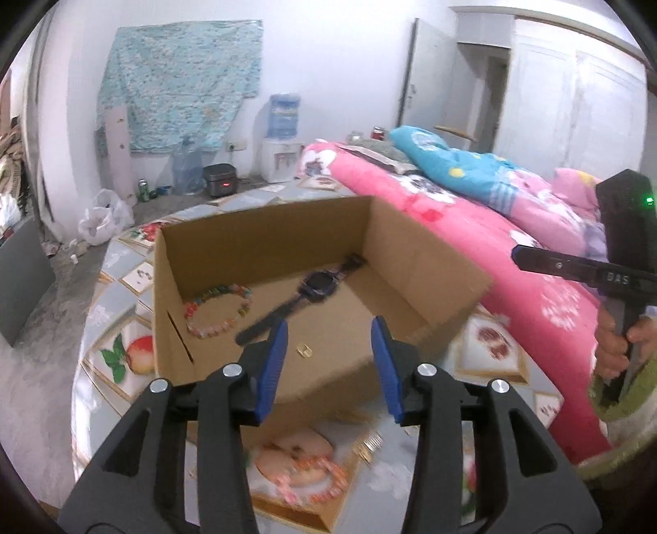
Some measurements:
Q: Is the camera closer to the surface at (164, 102) than to the surface at (431, 373)? Reply YES or NO.
A: NO
Q: How far back is the surface at (133, 342) relative to the surface at (230, 448), as seen by the camera, in cm?
A: Roughly 17.8 cm farther from the camera.
Q: Need depth of the surface at (164, 353) from the camera. Answer in cm.
A: I'd say 13.5 cm.
Q: How far is the surface at (164, 353) located from the surface at (469, 100), in cm?
A: Around 407.9 cm.
Q: Could you estimate how far the surface at (279, 176) is from the camera, in cm?
A: That's 204.6 cm.
Q: i need the depth for the surface at (469, 100)
Answer in cm.
A: The depth is 267.7 cm.
Q: how far apart the surface at (230, 448) and the surface at (133, 342)
Answer in cm.
A: Somewhere around 28.2 cm.
Q: How distant is the surface at (279, 176) from the surface at (164, 102), in cm?
A: Straight line: 119.9 cm.
